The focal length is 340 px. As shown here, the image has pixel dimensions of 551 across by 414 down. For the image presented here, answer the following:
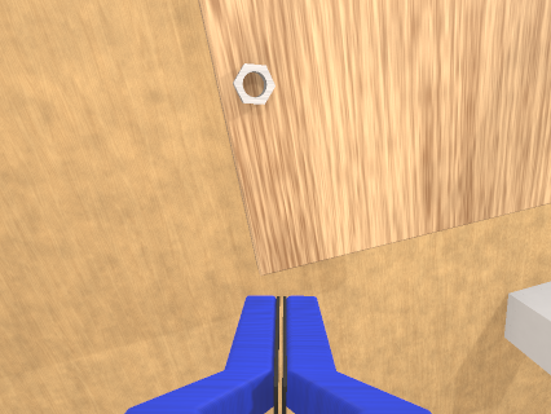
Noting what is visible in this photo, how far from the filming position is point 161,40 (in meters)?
0.83

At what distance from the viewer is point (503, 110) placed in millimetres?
302

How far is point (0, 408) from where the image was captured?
1032 millimetres

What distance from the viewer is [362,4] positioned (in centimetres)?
25.7

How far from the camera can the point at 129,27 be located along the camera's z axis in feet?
2.66

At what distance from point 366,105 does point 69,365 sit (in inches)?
45.74

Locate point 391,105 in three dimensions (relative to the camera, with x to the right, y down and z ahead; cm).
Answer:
(9.5, -8.2, 28.3)

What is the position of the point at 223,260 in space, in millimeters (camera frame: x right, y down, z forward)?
(-153, 161, 1017)

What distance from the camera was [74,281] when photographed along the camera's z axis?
0.96 m

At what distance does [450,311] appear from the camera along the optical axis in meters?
1.24

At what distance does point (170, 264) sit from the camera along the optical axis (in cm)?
99.2
